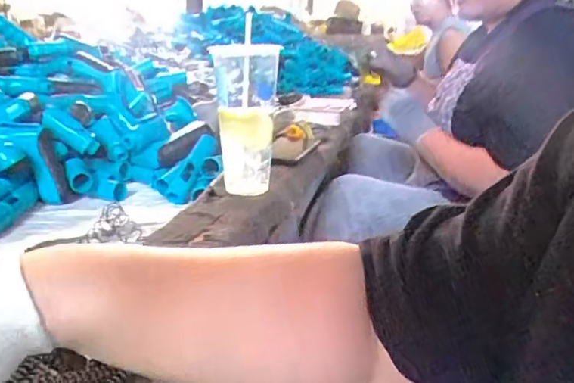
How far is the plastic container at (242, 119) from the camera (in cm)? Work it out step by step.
Endpoints: (245, 45), (245, 195)
Physical size ~ 20.2 cm
Size in pixels = 195 - 45 = 150 px
Focal length ~ 550 px
Distance = focal length * physical size / size in pixels = 550 * 20.2 / 150 = 74.1 cm
